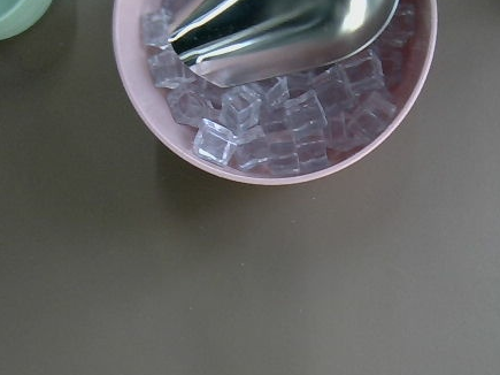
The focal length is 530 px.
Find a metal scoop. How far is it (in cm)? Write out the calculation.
Pixel: (244, 33)
Opposite edges: (171, 36), (376, 36)
Span in the image = 376 - 171 = 205 px
True span ≈ 13.5 cm
Depth = focal length · true span / span in the image = 530 · 13.5 / 205 = 34.9 cm
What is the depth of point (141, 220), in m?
0.433
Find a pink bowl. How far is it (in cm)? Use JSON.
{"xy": [167, 131], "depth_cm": 35.6}
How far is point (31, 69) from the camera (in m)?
0.442
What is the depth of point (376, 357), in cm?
41.7
